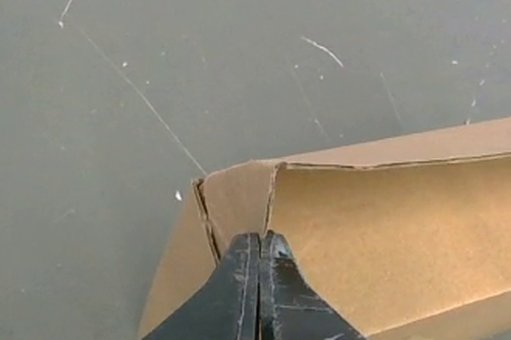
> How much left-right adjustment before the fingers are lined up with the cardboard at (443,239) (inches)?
Something like 2.3 inches right.
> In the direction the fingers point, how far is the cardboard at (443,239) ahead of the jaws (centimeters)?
Looks like 2.9 centimeters.
